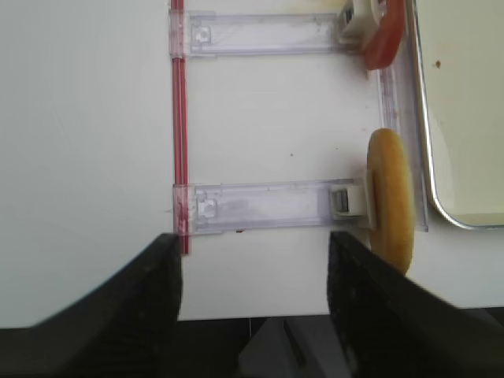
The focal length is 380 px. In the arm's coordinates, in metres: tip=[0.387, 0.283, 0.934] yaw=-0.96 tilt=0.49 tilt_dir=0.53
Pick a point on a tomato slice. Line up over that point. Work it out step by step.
Tomato slice: pixel (380, 51)
Going straight down, the gripper lands at: (242, 232)
Offset right in the image ≈ 0.097 m
Offset up in the image ≈ 0.128 m
Image right, in the arm's axes = (cos(yaw), sin(yaw)) = (cos(-0.96), sin(-0.96)) = (0.574, -0.819)
Image up, in the arm's axes = (-sin(yaw), cos(yaw)) = (0.819, 0.574)
Move = offset right · image right + offset up · image up = 0.097 · (0.574, -0.819) + 0.128 · (0.819, 0.574) = (0.161, -0.006) m
Goal = tip + move = (0.387, 0.283) + (0.161, -0.006) = (0.548, 0.277) m
Length of the move = √(0.161² + (-0.006)²) = 0.161 m
Already lined up (within 0.02 m)? 0.161 ≥ 0.02, so no
